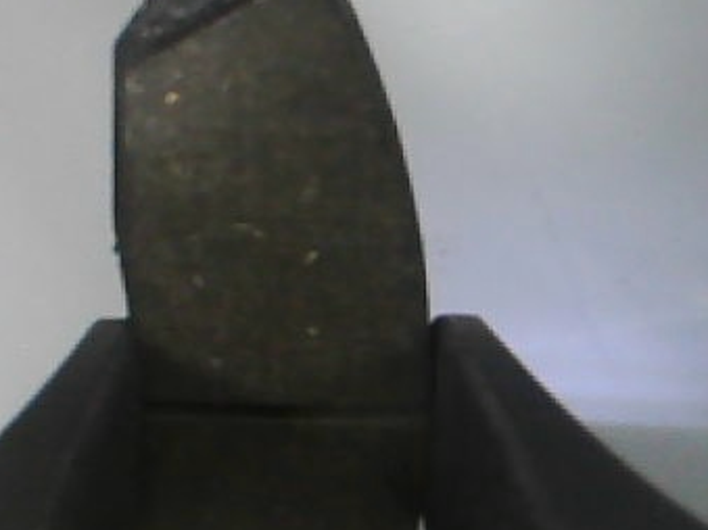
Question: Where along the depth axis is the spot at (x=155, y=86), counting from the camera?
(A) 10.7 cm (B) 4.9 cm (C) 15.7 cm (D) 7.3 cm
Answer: A

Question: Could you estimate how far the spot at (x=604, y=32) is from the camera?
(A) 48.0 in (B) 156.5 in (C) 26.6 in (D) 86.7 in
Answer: A

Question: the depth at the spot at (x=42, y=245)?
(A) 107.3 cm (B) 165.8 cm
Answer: A

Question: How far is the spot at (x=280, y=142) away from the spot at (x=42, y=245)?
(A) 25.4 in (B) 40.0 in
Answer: B

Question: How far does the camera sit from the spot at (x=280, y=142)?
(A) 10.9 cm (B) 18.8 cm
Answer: A

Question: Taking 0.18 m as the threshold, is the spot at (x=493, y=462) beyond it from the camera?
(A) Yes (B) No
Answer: B

